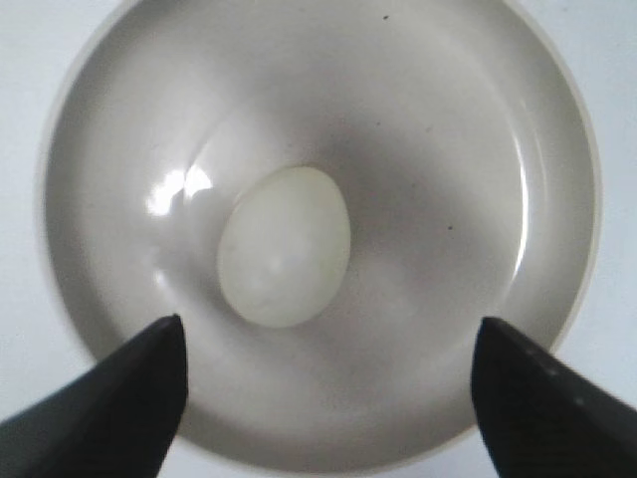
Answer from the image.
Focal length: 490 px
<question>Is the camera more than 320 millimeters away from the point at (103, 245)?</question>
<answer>no</answer>
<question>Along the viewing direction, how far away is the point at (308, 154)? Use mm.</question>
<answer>It's roughly 203 millimeters from the lens.</answer>
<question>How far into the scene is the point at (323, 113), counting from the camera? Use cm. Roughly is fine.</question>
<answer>Looks like 20 centimeters.</answer>
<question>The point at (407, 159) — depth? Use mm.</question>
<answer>It's 209 millimeters away.</answer>
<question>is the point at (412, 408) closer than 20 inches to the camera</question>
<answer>yes</answer>
